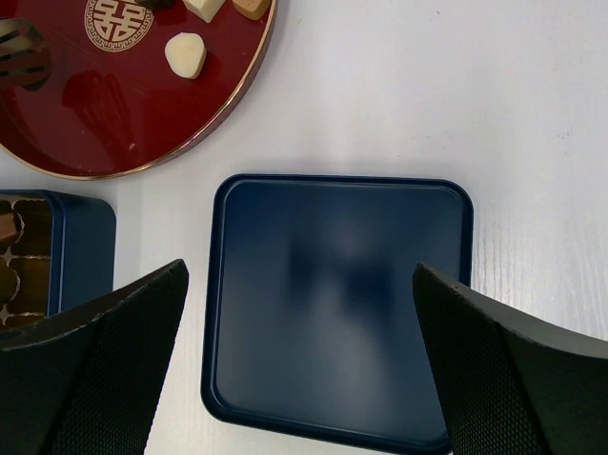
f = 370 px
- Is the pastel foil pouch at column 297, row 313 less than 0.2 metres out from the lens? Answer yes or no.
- can't see any pastel foil pouch
